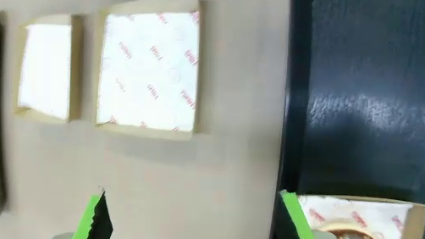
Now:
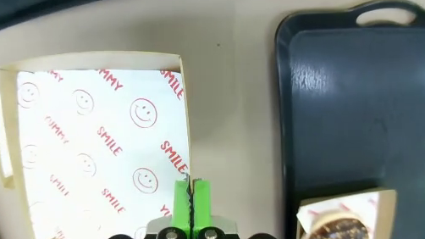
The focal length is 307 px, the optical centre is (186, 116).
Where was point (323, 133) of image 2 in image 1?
[345, 111]
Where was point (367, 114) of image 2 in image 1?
[404, 98]
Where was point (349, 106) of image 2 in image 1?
[381, 82]
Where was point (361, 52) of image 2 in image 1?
[400, 18]
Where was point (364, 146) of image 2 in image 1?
[397, 140]
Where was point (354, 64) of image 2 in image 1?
[391, 31]
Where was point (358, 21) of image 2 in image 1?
out of view
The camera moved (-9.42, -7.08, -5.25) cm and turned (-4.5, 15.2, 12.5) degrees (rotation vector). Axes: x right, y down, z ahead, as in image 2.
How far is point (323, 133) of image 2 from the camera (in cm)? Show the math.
Same point in image 1: (345, 111)
Lens distortion: too large to triangulate
Depth by eye ≈ 34.0 cm
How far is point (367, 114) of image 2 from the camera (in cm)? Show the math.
Same point in image 1: (404, 98)
Lens distortion: too large to triangulate
Depth by eye ≈ 32.8 cm
